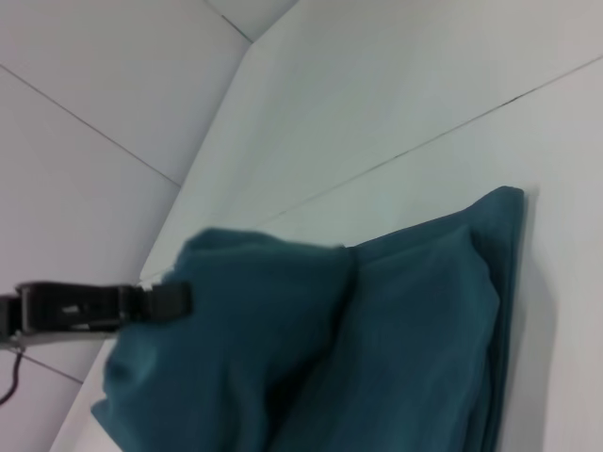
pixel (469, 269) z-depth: 14.1 inches
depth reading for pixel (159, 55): 42.3 inches
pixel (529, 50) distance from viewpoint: 17.2 inches
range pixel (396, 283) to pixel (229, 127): 26.6 inches
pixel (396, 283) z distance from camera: 15.8 inches
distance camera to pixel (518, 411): 11.1 inches
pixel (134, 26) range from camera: 41.3 inches
